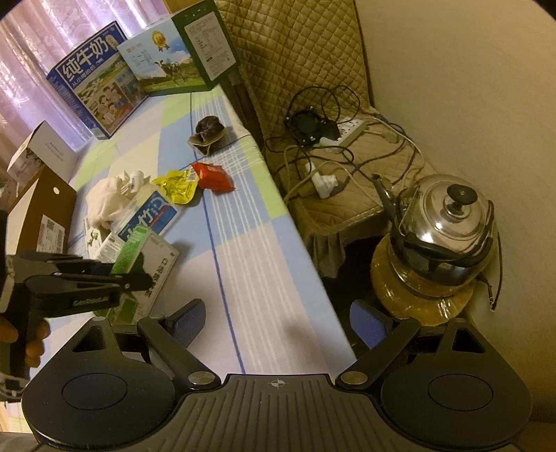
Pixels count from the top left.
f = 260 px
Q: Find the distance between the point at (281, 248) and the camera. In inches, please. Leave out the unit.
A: 10.6
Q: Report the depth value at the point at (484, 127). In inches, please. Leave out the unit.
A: 15.1
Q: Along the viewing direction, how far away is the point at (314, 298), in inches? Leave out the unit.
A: 9.2
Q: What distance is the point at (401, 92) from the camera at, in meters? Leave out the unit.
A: 0.610
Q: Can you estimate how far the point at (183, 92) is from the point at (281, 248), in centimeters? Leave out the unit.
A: 51.8
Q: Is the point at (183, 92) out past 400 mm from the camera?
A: Yes
